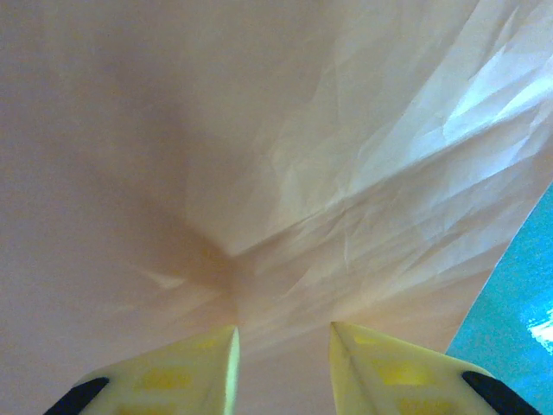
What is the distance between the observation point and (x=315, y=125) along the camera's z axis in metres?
0.07

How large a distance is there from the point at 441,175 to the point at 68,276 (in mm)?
98

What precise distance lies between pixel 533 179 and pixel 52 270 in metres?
0.12

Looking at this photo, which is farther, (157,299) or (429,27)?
(157,299)

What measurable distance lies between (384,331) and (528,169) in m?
0.06

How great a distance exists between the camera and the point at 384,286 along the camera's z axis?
93mm

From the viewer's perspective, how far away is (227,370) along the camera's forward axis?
7.8 cm

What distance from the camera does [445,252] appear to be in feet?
0.29

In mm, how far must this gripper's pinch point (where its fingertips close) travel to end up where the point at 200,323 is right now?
25

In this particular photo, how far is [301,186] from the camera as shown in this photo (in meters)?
0.08

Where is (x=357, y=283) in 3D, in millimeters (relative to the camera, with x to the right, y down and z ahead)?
(22, 21, 92)

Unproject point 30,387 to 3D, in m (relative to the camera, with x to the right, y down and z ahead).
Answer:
(-0.081, 0.059, 0.109)

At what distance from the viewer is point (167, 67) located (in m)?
0.07

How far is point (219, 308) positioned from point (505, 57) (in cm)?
9.0

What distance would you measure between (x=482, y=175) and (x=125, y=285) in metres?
0.10

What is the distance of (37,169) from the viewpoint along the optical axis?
7.5 centimetres

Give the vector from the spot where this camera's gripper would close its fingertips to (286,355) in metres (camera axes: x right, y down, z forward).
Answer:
(0.001, 0.010, 0.012)

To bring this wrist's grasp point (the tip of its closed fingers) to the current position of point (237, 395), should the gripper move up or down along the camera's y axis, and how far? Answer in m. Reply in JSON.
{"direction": "down", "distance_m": 0.027}

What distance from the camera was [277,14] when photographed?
0.06 metres

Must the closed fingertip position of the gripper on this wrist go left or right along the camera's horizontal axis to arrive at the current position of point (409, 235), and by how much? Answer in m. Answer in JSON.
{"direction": "right", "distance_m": 0.032}

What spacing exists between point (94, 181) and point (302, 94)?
51 mm

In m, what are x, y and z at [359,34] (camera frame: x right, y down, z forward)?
(0.016, -0.034, 0.065)

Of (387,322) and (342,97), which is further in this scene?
(387,322)

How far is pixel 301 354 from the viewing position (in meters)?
0.10
